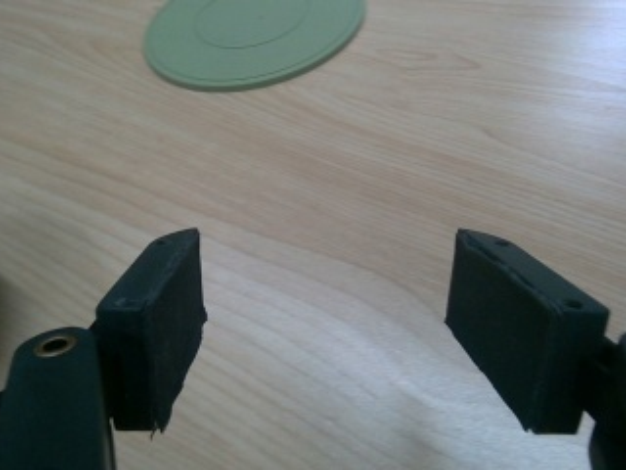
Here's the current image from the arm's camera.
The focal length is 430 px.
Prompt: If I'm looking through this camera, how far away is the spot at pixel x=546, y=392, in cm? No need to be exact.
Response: 7

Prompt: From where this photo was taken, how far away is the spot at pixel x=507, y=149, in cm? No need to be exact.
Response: 21

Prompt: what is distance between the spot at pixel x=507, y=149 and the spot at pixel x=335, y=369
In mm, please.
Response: 136

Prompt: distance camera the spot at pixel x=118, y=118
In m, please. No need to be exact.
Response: 0.26

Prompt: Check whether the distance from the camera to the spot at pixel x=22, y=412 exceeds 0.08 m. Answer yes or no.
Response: No.

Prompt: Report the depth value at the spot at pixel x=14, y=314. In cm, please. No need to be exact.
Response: 19

